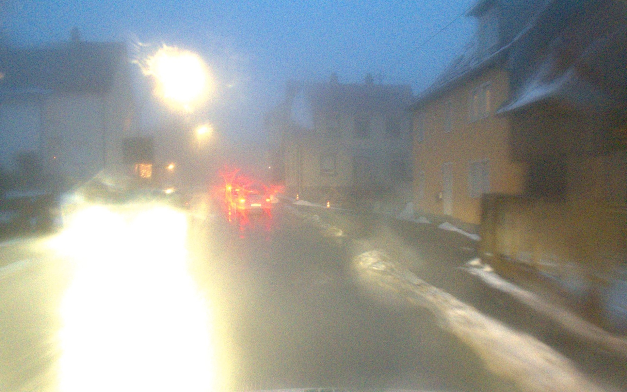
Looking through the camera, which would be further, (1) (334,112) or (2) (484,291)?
(1) (334,112)

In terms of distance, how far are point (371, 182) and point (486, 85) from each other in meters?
20.0

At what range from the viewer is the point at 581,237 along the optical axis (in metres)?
7.06

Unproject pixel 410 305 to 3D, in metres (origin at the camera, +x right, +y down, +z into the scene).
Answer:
(1.29, 1.51, 7.40)

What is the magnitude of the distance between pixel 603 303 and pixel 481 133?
14157mm

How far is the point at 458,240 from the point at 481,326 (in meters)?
12.4

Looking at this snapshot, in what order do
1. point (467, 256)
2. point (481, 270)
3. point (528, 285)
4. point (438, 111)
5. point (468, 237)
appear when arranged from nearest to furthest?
1. point (528, 285)
2. point (481, 270)
3. point (467, 256)
4. point (468, 237)
5. point (438, 111)

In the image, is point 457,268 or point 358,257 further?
point 358,257

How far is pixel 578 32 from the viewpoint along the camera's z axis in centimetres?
460

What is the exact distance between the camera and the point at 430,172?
1052 inches

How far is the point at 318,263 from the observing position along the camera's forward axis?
1140cm

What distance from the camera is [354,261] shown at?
1166cm

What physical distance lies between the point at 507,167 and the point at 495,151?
1.18m

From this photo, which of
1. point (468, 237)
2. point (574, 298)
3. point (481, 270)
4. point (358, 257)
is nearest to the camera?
point (574, 298)

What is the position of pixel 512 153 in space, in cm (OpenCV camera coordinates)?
(635, -122, 1729)

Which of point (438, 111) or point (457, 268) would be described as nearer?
point (457, 268)

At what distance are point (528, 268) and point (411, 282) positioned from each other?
2063 mm

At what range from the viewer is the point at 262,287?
8.74 meters

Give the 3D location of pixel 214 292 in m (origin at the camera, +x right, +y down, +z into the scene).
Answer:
(-1.57, 1.44, 7.99)

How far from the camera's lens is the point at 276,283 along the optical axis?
882 centimetres

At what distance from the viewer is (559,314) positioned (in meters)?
7.11

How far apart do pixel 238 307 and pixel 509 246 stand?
609cm

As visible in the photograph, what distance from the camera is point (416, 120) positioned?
29.2 meters
